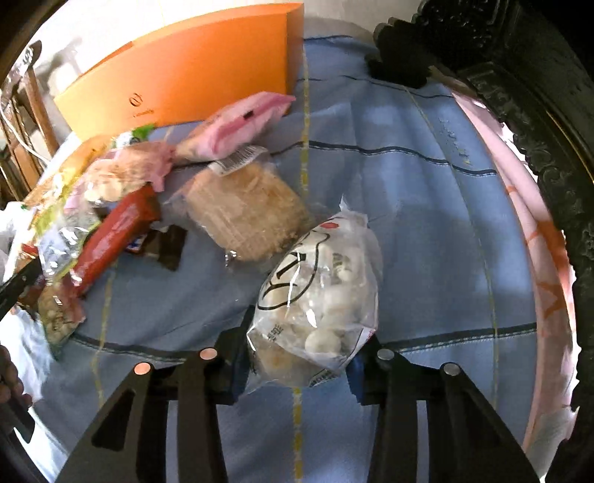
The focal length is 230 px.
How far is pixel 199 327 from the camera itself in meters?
0.13

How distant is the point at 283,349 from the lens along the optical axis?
0.08 meters

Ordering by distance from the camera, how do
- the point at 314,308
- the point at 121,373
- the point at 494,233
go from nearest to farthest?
the point at 314,308 < the point at 121,373 < the point at 494,233

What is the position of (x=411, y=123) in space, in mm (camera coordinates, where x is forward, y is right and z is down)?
(210, 130, -149)

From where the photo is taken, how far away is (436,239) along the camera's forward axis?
0.15 metres

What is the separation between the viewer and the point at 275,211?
0.12 m

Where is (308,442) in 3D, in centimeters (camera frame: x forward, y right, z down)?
(10.0, 0.6, 11.0)

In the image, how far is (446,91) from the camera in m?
0.24

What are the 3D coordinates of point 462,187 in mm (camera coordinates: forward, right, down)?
(173, 157, -63)

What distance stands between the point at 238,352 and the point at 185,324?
70 mm

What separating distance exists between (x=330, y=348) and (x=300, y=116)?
213mm

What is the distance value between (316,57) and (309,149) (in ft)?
0.84

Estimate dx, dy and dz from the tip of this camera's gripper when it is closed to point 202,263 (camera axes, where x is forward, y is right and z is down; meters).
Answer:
(0.014, -0.064, -0.029)

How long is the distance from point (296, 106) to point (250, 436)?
28.7 cm

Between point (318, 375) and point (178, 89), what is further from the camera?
point (178, 89)

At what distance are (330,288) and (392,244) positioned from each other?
87 mm

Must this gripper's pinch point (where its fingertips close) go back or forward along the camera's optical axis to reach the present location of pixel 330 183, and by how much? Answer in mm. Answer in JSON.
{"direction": "forward", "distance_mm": 39}

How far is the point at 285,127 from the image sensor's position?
19.5 centimetres

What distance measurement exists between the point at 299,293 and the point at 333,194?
0.10 meters

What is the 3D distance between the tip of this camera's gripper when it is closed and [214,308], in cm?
5.3

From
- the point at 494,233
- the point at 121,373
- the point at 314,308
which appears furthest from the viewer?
the point at 494,233

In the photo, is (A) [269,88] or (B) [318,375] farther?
(A) [269,88]

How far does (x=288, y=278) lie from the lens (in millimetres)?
88

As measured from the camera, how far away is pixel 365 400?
0.07m

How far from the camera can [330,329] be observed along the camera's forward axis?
0.257ft

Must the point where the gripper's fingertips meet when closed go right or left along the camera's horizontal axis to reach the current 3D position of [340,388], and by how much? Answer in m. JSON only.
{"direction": "right", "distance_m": 0.023}
